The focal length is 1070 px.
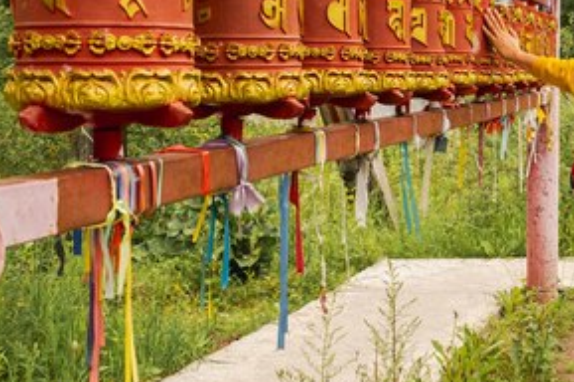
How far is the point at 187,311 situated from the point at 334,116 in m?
2.69

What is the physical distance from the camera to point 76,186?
125 cm

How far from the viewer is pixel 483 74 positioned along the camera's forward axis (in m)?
3.20

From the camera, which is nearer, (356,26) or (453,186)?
(356,26)

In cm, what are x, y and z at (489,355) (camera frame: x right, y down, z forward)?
(81, 66, 425)

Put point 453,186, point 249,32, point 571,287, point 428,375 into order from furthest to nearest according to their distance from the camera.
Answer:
point 453,186 > point 571,287 > point 428,375 > point 249,32

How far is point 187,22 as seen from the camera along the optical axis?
1370mm

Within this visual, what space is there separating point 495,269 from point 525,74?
2210 millimetres

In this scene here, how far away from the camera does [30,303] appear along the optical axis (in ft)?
13.7

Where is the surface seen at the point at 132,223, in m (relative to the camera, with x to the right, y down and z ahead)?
(-0.20, 0.04, 1.41)

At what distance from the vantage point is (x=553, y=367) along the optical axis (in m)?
4.33

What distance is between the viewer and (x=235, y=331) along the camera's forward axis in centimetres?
505

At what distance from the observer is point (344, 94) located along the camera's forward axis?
1986 millimetres

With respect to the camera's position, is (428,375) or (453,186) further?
(453,186)

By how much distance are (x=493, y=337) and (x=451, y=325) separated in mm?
349

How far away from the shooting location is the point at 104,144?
1411 mm

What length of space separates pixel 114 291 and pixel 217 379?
2609 mm

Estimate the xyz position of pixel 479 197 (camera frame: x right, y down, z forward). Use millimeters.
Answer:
(1353, 50, 7408)

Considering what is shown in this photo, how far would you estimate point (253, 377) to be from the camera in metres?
3.93

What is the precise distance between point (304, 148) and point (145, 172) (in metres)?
0.60

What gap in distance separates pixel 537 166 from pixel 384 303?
1046 mm

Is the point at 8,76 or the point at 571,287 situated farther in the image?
the point at 571,287

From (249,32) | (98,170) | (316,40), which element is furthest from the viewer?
(316,40)
